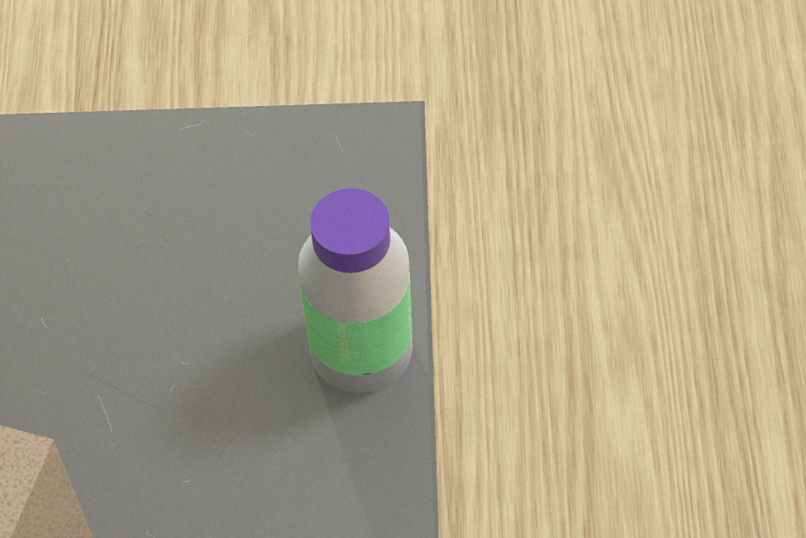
The picture puts pixel (436, 314) at a depth of 166.5 cm.
From the viewpoint of this photo, the bottle seen at (356, 292) is 71.7 cm away.
The picture puts pixel (56, 350) at a depth of 79.2 cm.
From the lens, pixel (419, 419) is about 77.0 cm away.
Pixel (379, 334) lies at roughly 74.1 cm from the camera.
The distance from the camera to pixel (360, 286) is 71.5 cm.
From the look of it, pixel (495, 395) is 162.1 cm from the camera.
